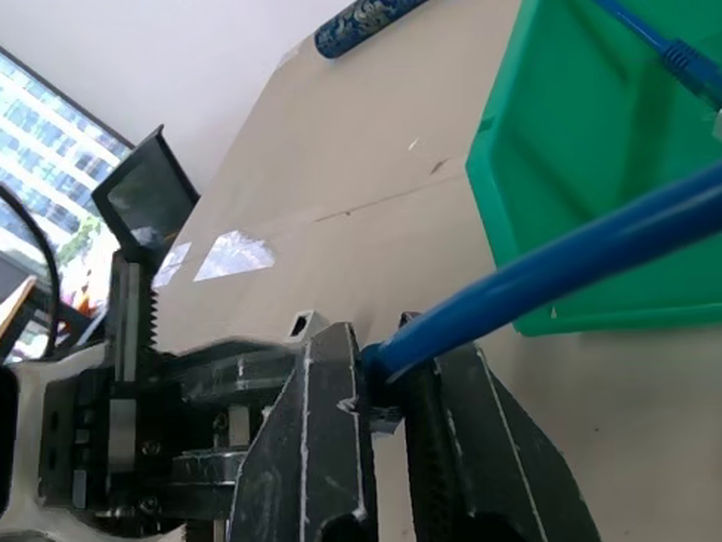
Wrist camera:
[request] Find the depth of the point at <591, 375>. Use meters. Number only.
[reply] 0.201
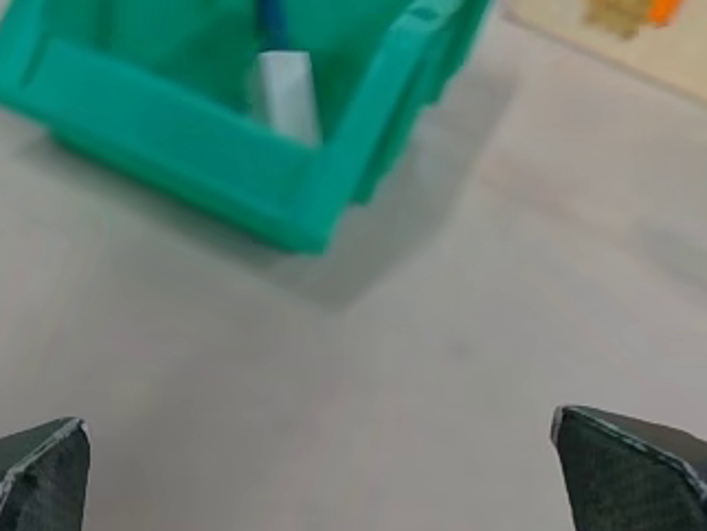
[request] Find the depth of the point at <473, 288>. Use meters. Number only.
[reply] 0.279
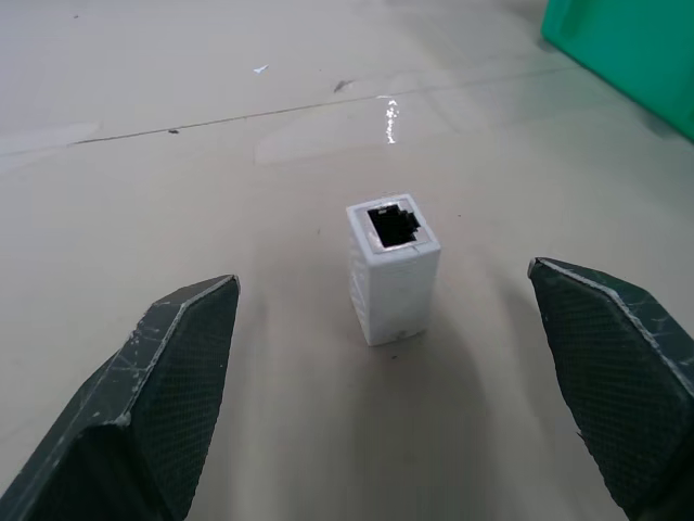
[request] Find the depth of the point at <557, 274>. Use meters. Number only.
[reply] 0.090
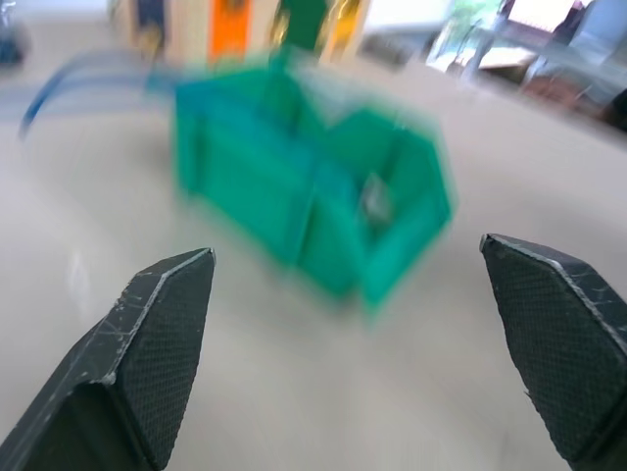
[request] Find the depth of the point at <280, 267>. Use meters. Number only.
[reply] 0.209
